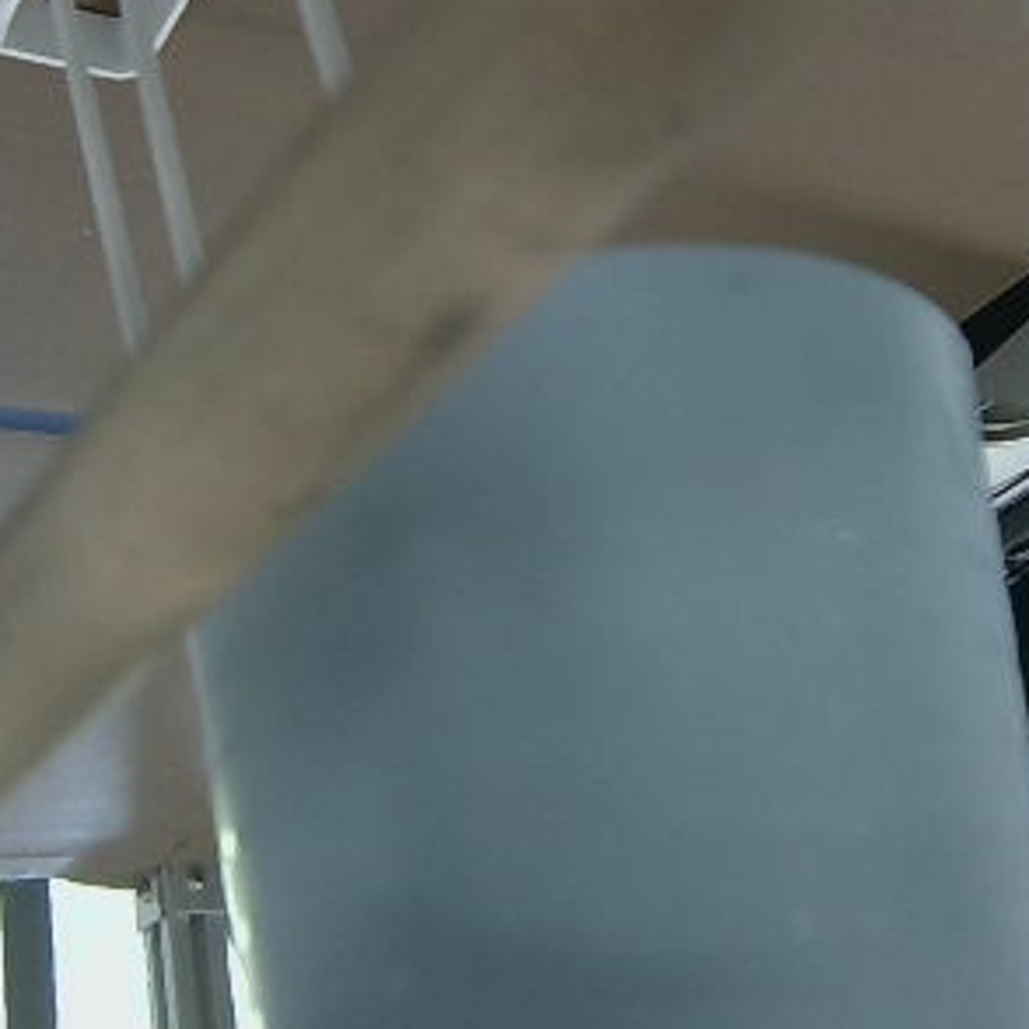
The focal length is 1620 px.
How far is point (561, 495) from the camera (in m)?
0.114
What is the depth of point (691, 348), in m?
0.119
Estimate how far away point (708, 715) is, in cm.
11.2
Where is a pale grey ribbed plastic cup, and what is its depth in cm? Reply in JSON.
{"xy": [628, 771], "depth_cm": 11.0}
